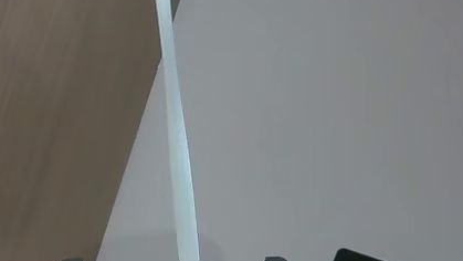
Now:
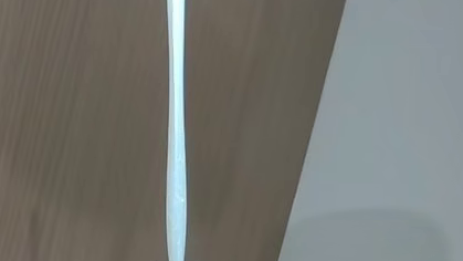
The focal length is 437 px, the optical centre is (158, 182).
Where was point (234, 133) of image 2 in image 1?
[59, 145]
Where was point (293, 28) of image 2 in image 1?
[122, 59]
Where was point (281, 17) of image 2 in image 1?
[109, 48]
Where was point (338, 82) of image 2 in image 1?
[163, 110]
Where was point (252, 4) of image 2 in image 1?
[79, 35]
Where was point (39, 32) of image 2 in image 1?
out of view
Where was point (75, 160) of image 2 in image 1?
out of view
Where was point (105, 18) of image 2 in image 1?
out of view
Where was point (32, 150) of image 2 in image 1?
out of view
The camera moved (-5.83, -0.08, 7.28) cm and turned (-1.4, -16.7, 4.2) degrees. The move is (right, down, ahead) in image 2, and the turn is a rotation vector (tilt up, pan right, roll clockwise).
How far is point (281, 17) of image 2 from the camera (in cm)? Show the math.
Match in image 1: (109, 48)
Lens distortion: small
Corrected for the turn = (109, 48) rotated by (1.4, 16.7, -4.2) degrees = (227, 35)
Shift in x = 227 - 281 = -54 px
Pixels from centre = 227 - 158 = 69 px
Depth = (focal length × move right - pixels from centre × move ahead) / shift = (437 × (-5.83) - 69 × 7.28) / (-54) = (-2547.71 - 502.32) / (-54) = -3050.03 / (-54) = 56.5 cm
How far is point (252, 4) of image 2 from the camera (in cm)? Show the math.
Match in image 1: (79, 35)
Lens distortion: small
Corrected for the turn = (79, 35) rotated by (1.4, 16.7, -4.2) degrees = (196, 26)
Shift in x = 196 - 252 = -56 px
Pixels from centre = 196 - 158 = 38 px
Depth = (focal length × move right - pixels from centre × move ahead) / shift = (437 × (-5.83) - 38 × 7.28) / (-56) = (-2547.71 - 276.64) / (-56) = -2824.35 / (-56) = 50.4 cm
